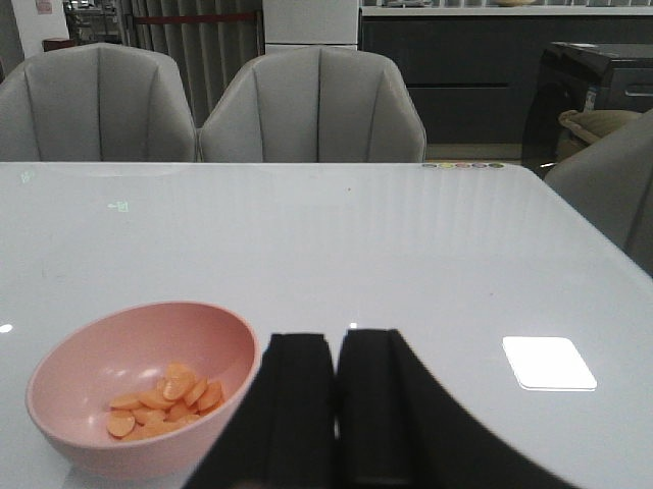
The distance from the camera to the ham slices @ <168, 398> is 33.8 centimeters.
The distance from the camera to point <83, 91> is 114.5 centimeters.
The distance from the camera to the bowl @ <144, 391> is 34.9 centimeters.
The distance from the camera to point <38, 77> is 111.4 centimeters.
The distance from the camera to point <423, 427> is 7.6 centimeters.
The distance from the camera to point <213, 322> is 36.8 centimeters.
